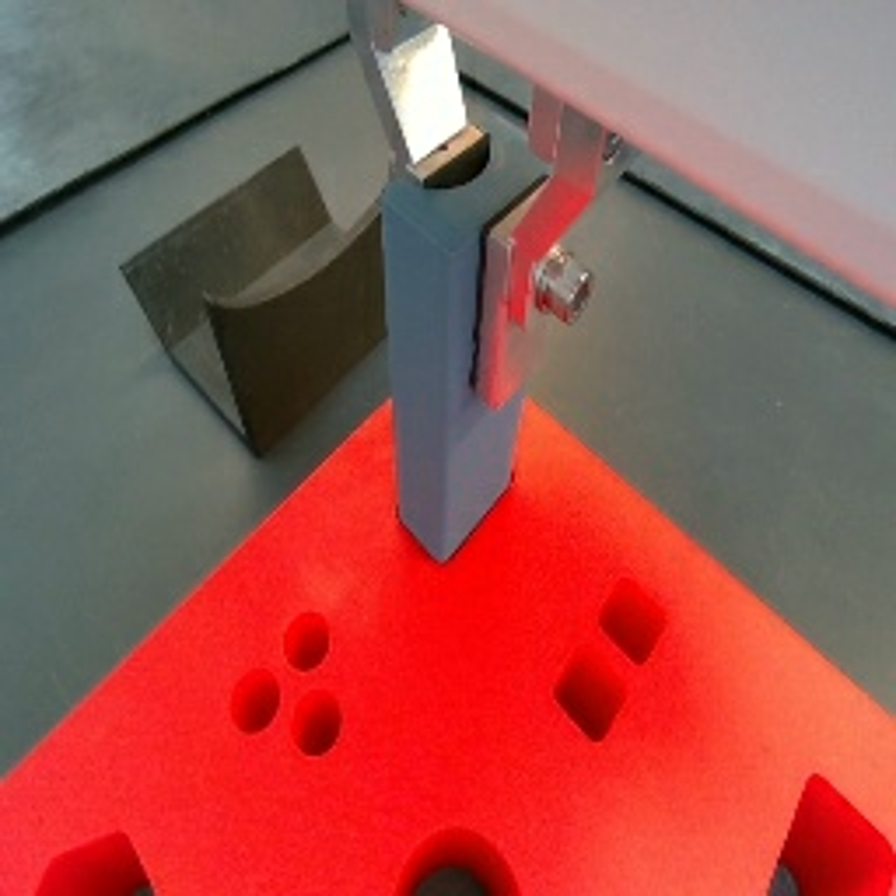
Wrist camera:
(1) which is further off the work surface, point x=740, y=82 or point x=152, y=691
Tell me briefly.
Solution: It's point x=740, y=82.
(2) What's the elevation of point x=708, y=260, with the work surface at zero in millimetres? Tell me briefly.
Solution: It's 0mm up.
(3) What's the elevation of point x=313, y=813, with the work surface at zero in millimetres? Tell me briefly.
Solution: Its height is 50mm.
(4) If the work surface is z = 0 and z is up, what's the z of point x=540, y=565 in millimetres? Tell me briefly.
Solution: It's 50mm up.
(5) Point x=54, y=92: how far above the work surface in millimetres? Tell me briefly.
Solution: Its height is 39mm.
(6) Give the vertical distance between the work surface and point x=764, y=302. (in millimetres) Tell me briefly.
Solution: It's 0mm up.
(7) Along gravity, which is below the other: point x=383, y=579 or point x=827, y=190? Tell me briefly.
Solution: Point x=383, y=579 is lower.
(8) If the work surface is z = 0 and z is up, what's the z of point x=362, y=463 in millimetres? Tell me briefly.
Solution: Its height is 49mm.
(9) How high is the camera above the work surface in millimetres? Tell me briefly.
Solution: It's 217mm up.
